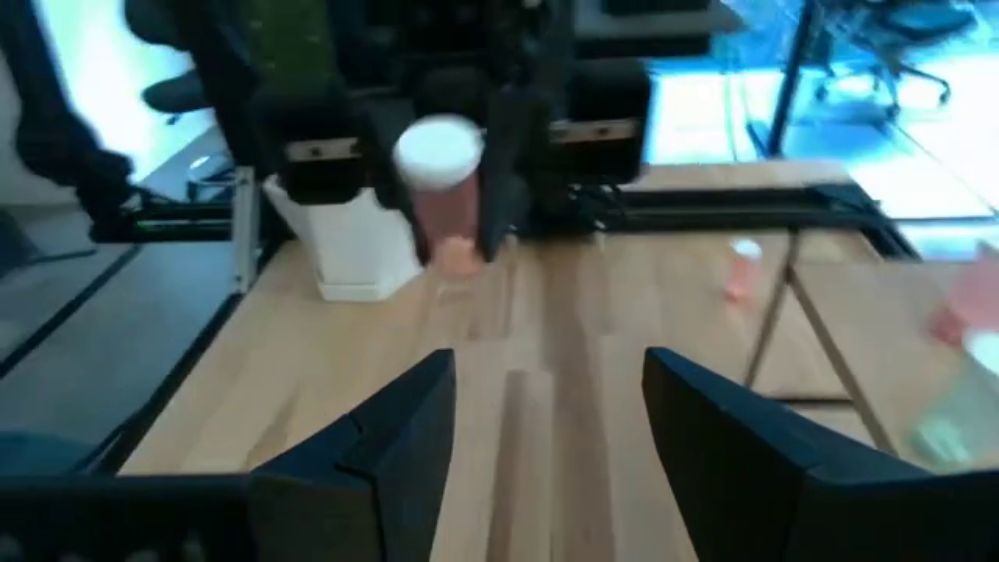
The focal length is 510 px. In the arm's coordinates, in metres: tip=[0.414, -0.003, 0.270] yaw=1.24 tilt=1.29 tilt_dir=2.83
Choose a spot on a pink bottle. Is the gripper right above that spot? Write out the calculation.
Pink bottle: at (445, 197)
Going straight down, the gripper lands: below the image
Error right in the image ≈ -0.032 m
Error up in the image ≈ 0.078 m
Image right, in the arm's axes = (cos(yaw), sin(yaw)) = (cos(1.24), sin(1.24)) = (0.325, 0.946)
Image up, in the arm's axes = (-sin(yaw), cos(yaw)) = (-0.946, 0.325)
Move = error right × image right + error up × image up = -0.032 × (0.325, 0.946) + 0.078 × (-0.946, 0.325) = (-0.084, -0.005) m
Target = tip + move = (0.414, -0.003) + (-0.084, -0.005) = (0.330, -0.008) m
Length of the move = √((-0.084)² + (-0.005)²) = 0.084 m
Lined up (within 0.02 m)? 0.084 ≥ 0.02, so no
